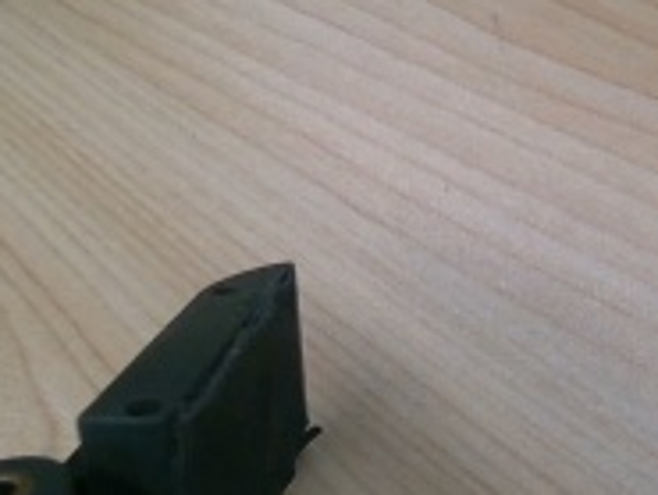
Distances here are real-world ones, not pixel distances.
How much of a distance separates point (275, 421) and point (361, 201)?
0.05 meters

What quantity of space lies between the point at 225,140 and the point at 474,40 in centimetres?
4.8

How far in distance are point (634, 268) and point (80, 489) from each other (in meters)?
0.08

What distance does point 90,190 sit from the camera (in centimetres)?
14.1

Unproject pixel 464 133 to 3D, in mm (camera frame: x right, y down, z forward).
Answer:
(23, -20, 132)

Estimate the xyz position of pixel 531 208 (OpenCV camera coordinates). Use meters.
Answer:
(0.033, -0.006, 0.122)

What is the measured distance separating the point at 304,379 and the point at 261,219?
0.03m

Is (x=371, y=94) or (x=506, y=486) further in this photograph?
(x=371, y=94)

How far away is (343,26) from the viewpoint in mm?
150

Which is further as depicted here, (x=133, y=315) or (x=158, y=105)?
(x=158, y=105)

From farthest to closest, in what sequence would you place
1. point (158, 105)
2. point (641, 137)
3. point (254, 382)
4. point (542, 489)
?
1. point (158, 105)
2. point (641, 137)
3. point (542, 489)
4. point (254, 382)

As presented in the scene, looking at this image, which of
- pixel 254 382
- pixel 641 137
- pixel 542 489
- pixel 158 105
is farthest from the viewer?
pixel 158 105

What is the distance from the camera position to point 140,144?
5.67 inches

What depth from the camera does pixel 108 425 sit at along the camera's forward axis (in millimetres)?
66

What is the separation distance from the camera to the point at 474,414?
0.11 m

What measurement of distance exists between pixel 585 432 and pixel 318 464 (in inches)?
1.46

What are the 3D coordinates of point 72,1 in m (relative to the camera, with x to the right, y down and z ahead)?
(-0.049, -0.048, 0.166)

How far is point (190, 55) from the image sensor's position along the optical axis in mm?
153

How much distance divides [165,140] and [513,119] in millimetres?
61

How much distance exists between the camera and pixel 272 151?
0.14 meters

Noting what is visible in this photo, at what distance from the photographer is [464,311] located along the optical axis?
11.6 centimetres

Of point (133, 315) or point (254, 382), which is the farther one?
point (133, 315)

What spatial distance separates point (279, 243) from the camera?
12.8 cm
